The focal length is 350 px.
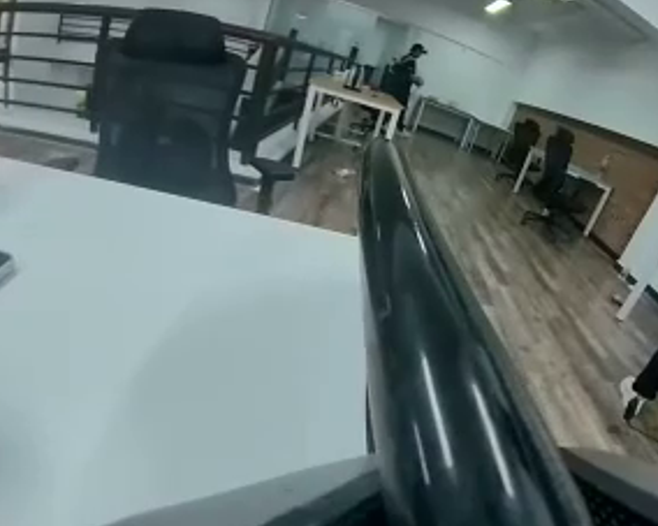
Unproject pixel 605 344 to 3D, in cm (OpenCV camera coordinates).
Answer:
(168.5, 52.9, 167.4)

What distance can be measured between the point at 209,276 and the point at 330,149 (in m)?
3.98

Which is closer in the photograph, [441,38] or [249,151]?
[249,151]

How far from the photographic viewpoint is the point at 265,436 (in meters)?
0.25

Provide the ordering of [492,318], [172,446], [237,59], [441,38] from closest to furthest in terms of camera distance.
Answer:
[172,446]
[237,59]
[492,318]
[441,38]

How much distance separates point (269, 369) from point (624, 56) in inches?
226.60

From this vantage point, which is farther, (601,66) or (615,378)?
(601,66)

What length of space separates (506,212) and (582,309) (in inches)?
77.43

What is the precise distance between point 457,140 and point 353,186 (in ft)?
11.59

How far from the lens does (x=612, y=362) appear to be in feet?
4.96

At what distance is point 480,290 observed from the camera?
6.542ft

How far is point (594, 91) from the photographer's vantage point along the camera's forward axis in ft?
12.73

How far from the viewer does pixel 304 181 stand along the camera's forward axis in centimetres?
302.6

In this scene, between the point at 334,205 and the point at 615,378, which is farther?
the point at 334,205

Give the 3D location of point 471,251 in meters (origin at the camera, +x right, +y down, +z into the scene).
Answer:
(1.054, -0.095, 2.496)

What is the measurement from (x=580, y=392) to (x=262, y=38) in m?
2.95

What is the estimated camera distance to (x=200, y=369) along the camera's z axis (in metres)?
0.29

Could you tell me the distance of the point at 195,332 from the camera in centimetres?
32.9

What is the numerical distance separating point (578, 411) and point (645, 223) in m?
2.80

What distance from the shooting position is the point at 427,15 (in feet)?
16.98

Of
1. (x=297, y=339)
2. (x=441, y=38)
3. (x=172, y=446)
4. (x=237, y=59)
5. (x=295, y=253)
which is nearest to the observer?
(x=172, y=446)

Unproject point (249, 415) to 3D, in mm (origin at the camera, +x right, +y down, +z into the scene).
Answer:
(-64, 110, 263)

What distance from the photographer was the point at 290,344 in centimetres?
33.2
